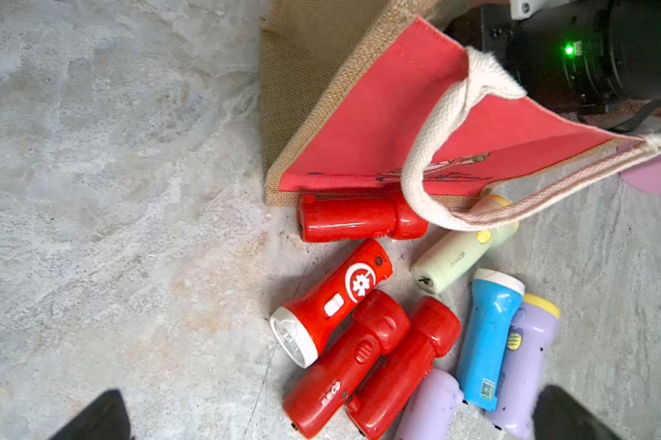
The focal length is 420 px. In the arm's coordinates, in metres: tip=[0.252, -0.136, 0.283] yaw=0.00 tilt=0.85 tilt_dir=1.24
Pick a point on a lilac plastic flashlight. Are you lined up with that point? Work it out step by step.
Lilac plastic flashlight: at (538, 318)
Going straight down, the gripper lands at: (214, 339)
Gap right in the picture ≈ 0.303 m
Gap up in the picture ≈ 0.012 m
Picture right, in the arm's axes = (cos(yaw), sin(yaw)) = (cos(0.00), sin(0.00)) = (1.000, 0.000)
Picture up, in the arm's axes = (-sin(yaw), cos(yaw)) = (0.000, 1.000)
Move = gap right × picture right + gap up × picture up = 0.303 × (1.000, 0.000) + 0.012 × (0.000, 1.000) = (0.303, 0.012) m
New position = tip + move = (0.252, -0.136) + (0.303, 0.012) = (0.555, -0.124) m
Distance to move = √(0.303² + 0.012²) = 0.303 m
Lined up (within 0.02 m)? 0.303 ≥ 0.02, so no
